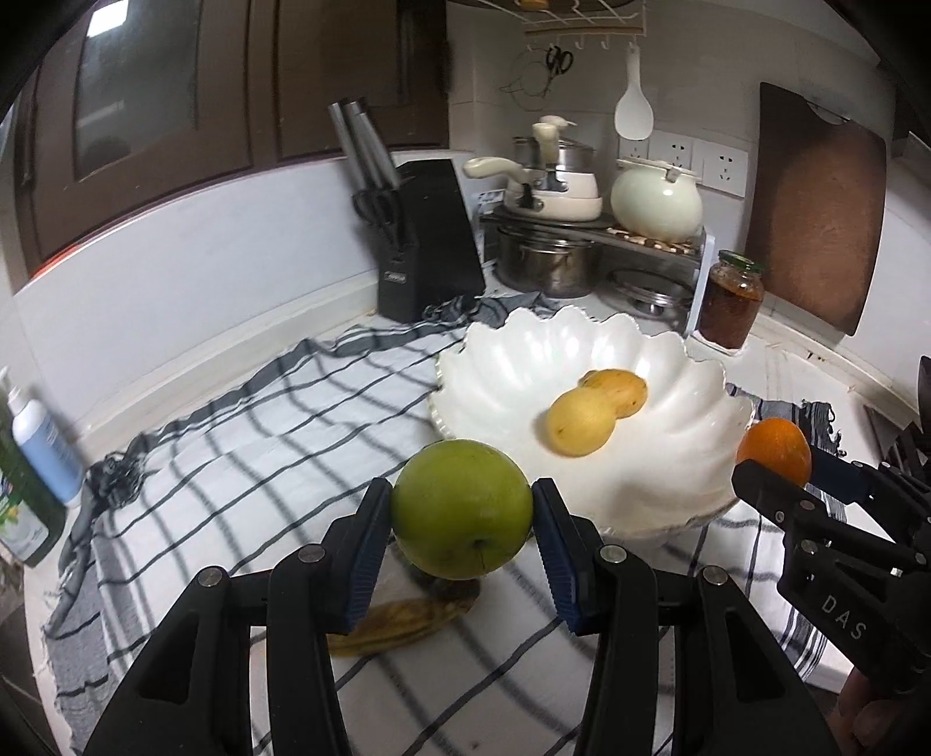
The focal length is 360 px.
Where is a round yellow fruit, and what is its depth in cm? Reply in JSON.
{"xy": [580, 418], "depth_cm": 26.6}
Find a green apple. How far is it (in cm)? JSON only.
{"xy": [460, 499], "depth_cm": 9.8}
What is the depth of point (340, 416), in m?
0.351
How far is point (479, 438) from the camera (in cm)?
29.6
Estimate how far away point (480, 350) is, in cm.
34.7
